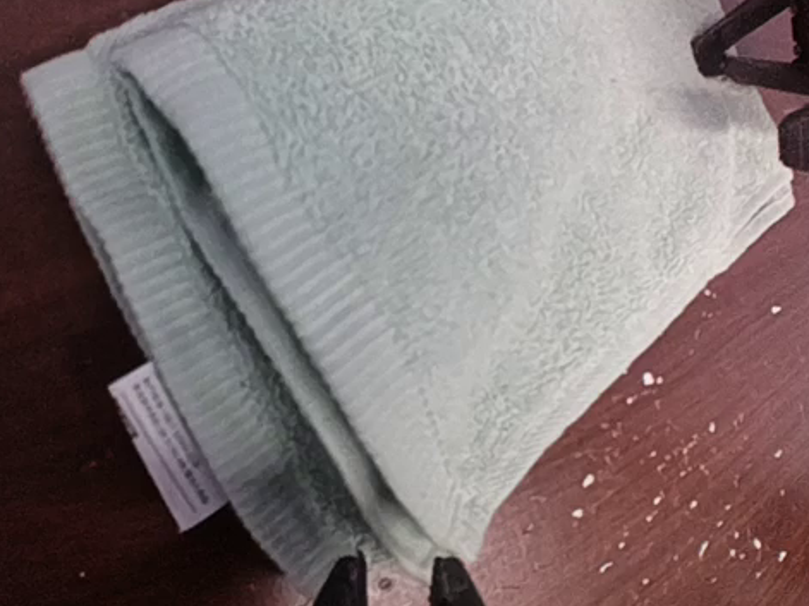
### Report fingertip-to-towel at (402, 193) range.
Distance is 7.4 centimeters.

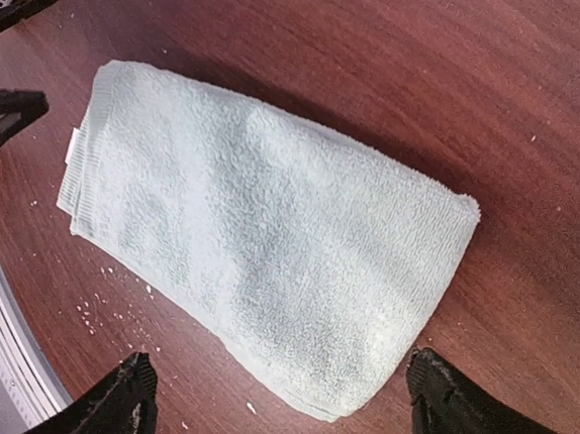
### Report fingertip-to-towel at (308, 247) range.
Distance is 7.4 centimeters.

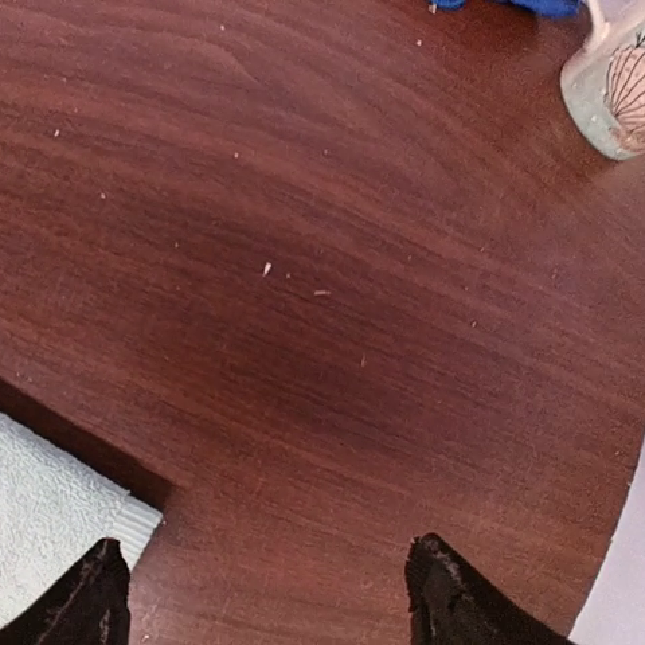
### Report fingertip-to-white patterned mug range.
Distance is 27.4 centimeters.

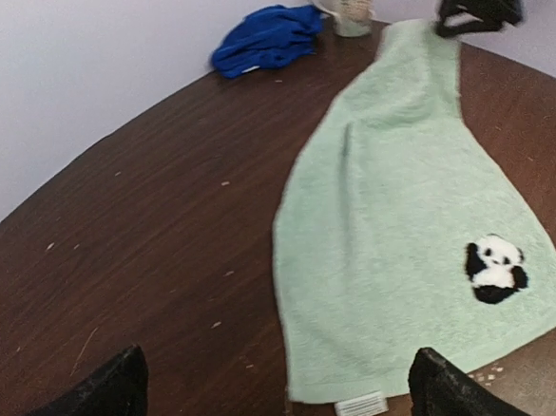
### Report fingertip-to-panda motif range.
Distance is 21.5 centimeters.

